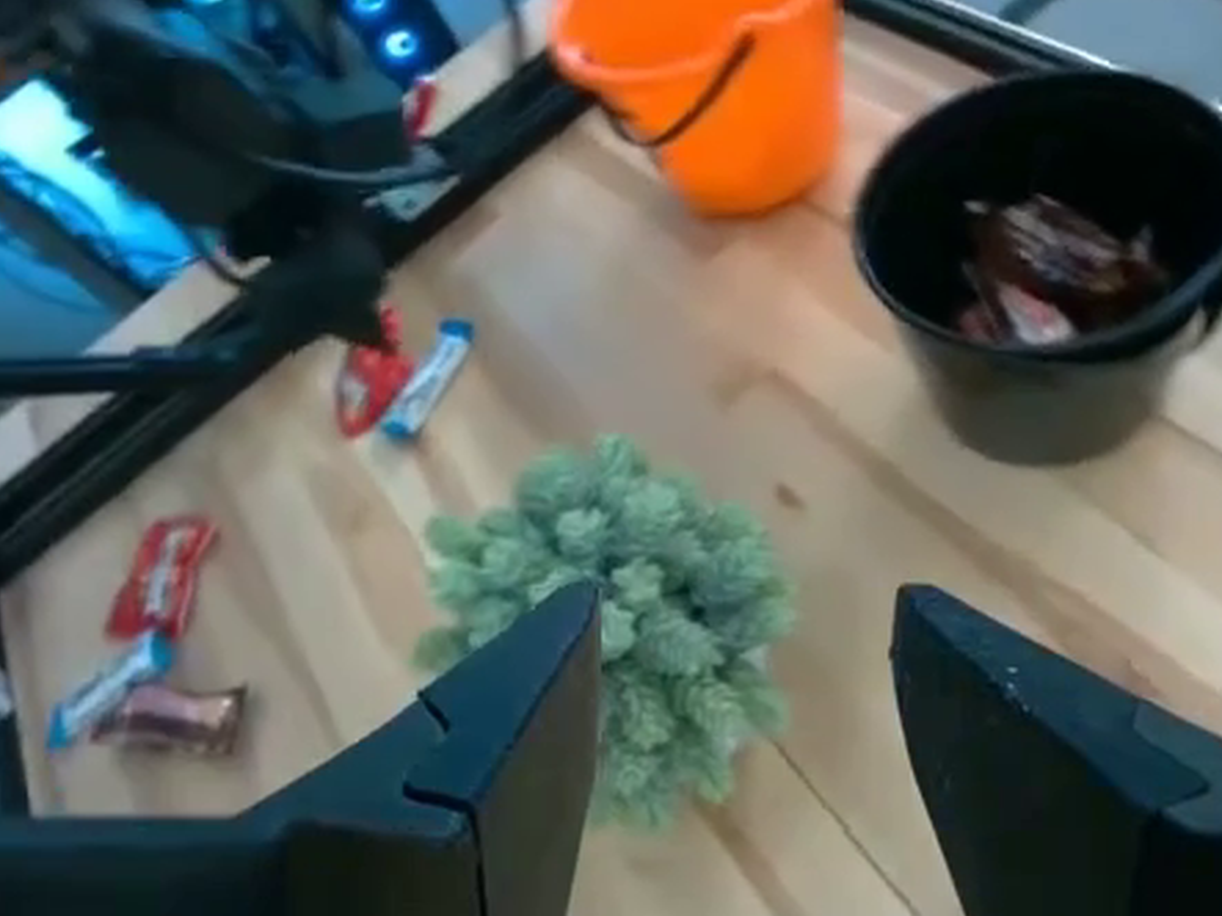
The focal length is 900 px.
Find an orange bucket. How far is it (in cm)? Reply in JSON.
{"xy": [710, 73], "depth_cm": 43.0}
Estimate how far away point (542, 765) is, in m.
0.076
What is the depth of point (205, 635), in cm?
54.3
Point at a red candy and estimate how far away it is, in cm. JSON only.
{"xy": [153, 602], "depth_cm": 55.5}
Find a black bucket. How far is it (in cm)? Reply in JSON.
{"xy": [1090, 139], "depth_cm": 38.5}
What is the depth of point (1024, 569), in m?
0.393
